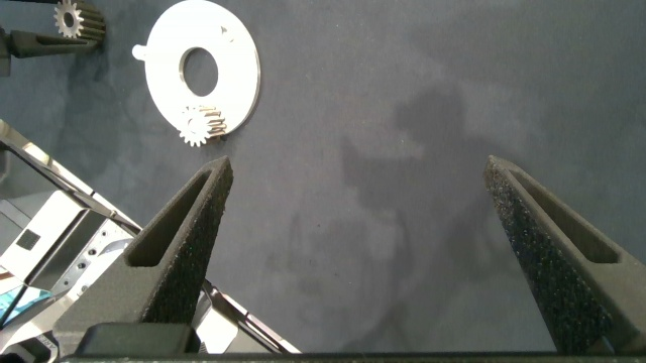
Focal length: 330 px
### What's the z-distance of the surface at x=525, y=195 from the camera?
9.9 centimeters

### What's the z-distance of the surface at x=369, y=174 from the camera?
32.4 centimeters

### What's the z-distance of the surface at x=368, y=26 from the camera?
29.2 centimeters

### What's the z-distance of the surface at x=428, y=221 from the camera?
31.8 centimeters

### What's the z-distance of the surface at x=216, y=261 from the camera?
40.8 centimeters

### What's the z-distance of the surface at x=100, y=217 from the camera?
52.9 centimeters

